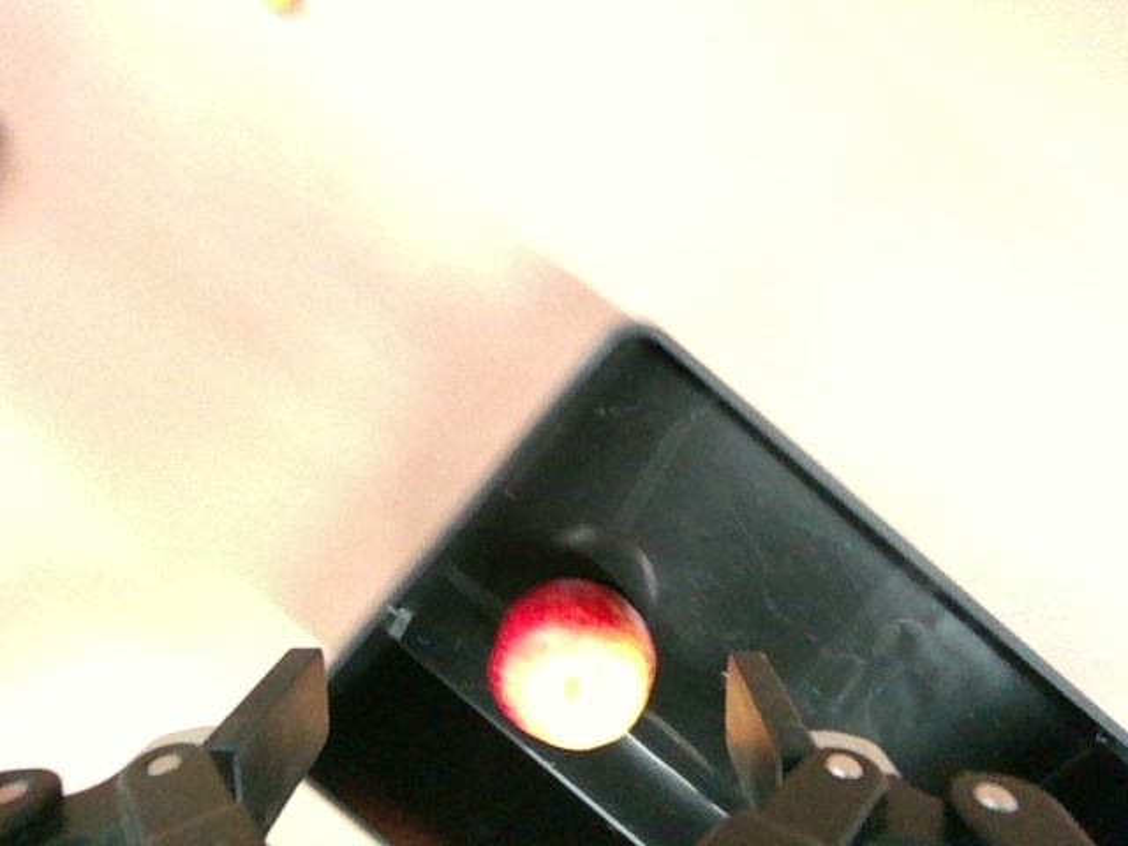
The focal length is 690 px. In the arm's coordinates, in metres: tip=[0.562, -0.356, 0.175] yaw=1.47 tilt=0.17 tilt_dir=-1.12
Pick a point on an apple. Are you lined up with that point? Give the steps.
Apple: at (571, 663)
Spot straight below the gripper: (601, 490)
Gap right in the picture ≈ -0.007 m
Gap up in the picture ≈ -0.060 m
Picture right, in the arm's axes = (cos(yaw), sin(yaw)) = (cos(1.47), sin(1.47)) = (0.101, 0.995)
Picture up, in the arm's axes = (-sin(yaw), cos(yaw)) = (-0.995, 0.101)
Move = gap right × picture right + gap up × picture up = -0.007 × (0.101, 0.995) + (-0.060) × (-0.995, 0.101) = (0.059, -0.013) m
New position = tip + move = (0.562, -0.356) + (0.059, -0.013) = (0.621, -0.369) m
Length of the move = √(0.059² + (-0.013)²) = 0.060 m
Lined up (within 0.02 m)? 0.060 ≥ 0.02, so no
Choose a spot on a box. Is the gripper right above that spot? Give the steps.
Box: at (846, 598)
Spot straight below the gripper: (601, 490)
Gap right in the picture ≈ 0.121 m
Gap up in the picture ≈ -0.053 m
Picture right, in the arm's axes = (cos(yaw), sin(yaw)) = (cos(1.47), sin(1.47)) = (0.101, 0.995)
Picture up, in the arm's axes = (-sin(yaw), cos(yaw)) = (-0.995, 0.101)
Move = gap right × picture right + gap up × picture up = 0.121 × (0.101, 0.995) + (-0.053) × (-0.995, 0.101) = (0.065, 0.115) m
New position = tip + move = (0.562, -0.356) + (0.065, 0.115) = (0.627, -0.241) m
Length of the move = √(0.065² + 0.115²) = 0.132 m
Lined up (within 0.02 m)? 0.132 ≥ 0.02, so no
